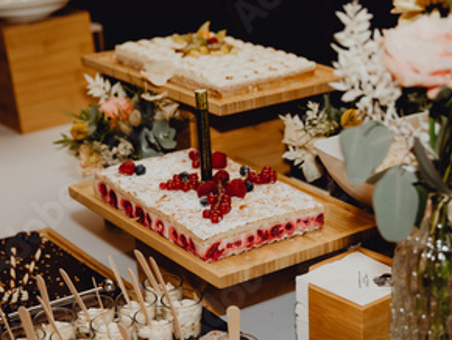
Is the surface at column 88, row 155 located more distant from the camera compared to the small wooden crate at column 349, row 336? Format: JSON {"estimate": true}
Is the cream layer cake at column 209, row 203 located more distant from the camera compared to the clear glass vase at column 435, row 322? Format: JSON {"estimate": true}
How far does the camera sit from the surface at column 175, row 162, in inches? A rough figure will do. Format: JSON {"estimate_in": 61}
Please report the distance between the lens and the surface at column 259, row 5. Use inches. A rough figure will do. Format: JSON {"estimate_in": 75}
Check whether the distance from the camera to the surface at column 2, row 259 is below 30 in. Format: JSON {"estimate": false}
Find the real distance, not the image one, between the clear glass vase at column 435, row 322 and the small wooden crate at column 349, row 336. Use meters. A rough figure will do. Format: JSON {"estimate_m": 0.13}
